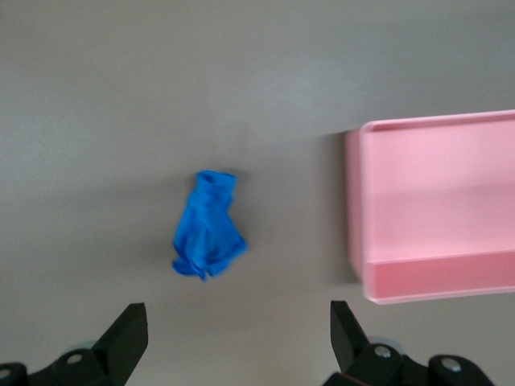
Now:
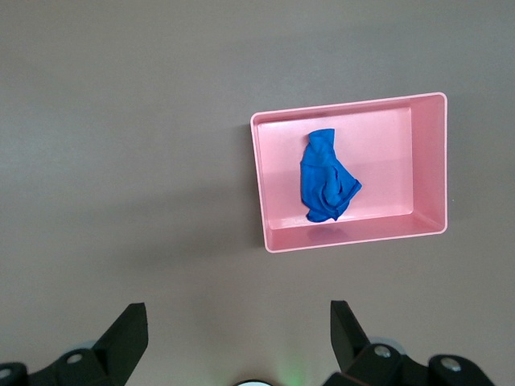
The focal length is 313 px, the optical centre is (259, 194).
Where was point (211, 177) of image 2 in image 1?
[289, 197]
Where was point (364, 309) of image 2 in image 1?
hidden
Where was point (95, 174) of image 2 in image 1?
[141, 189]
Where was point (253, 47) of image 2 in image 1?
[355, 34]
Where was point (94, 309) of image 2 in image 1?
hidden
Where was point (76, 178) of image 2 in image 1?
[116, 193]
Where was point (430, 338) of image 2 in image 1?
out of view
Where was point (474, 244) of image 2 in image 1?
out of view
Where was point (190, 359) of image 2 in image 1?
out of view
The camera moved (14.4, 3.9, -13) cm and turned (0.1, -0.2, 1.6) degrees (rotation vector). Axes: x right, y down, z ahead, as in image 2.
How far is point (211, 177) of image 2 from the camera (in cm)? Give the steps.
In image 1: (289, 197)
Lens distortion: small
With the camera's turn undone = (289, 197) rotated by (-0.1, 0.2, -1.6) degrees = (290, 197)
Disparity in x = 290 - 211 = 79 px
Pixels from centre = 290 - 259 = 31 px
Depth = (focal length * move right - pixels from centre * move ahead) / disparity = (313 * 14.4 - 31 * (-13)) / 79 = (4507.2 - (-403)) / 79 = 4910.2 / 79 = 62.2 cm
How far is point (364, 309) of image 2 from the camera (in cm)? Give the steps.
In image 1: hidden, so can't triangulate
Estimated depth ~ 68.0 cm
